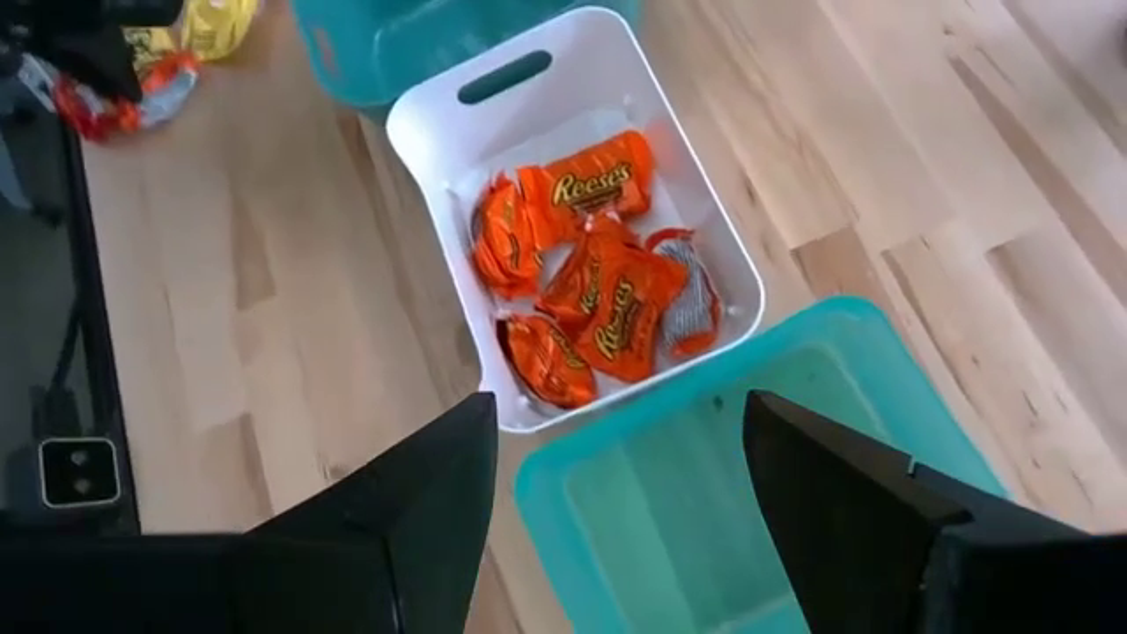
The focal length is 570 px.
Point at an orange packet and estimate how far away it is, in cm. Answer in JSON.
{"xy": [557, 375], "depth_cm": 31.9}
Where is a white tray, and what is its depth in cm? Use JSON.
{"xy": [592, 97], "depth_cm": 35.1}
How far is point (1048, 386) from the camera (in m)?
0.29
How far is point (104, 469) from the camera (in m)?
0.36
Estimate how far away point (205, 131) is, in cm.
43.4
